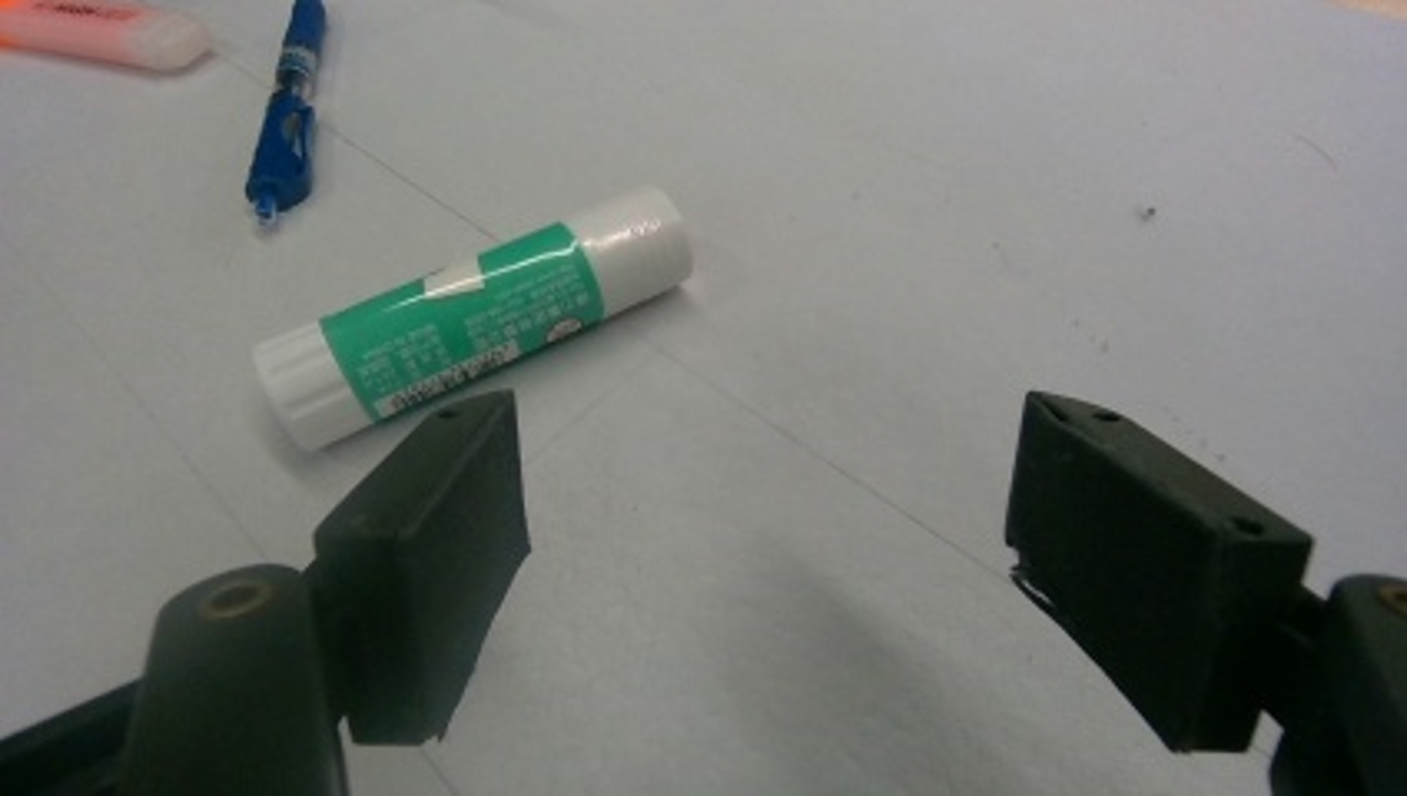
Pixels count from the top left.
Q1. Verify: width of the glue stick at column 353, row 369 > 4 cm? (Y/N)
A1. N

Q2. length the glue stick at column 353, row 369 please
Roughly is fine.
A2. about 9 cm

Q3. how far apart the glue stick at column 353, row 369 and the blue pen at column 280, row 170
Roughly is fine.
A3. about 10 cm

